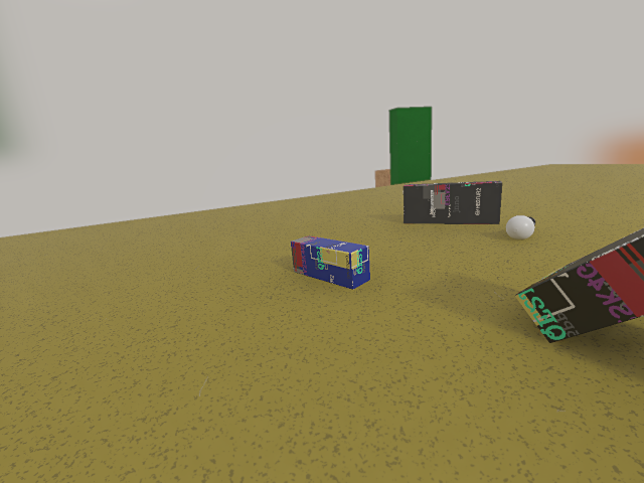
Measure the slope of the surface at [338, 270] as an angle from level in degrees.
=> ~90 deg.
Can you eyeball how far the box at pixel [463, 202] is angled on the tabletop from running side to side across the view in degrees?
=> ~22 deg.
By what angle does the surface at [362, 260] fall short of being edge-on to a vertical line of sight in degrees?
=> ~0 deg.
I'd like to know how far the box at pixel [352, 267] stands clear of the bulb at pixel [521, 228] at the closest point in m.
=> ~0.184 meters.
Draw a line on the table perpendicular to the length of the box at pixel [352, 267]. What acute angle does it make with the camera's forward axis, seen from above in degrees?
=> ~44 deg.
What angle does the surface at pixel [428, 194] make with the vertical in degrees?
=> ~0 deg.
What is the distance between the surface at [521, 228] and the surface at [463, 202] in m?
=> ~0.103 meters.
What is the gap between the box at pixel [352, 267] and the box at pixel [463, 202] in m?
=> ~0.201 meters.
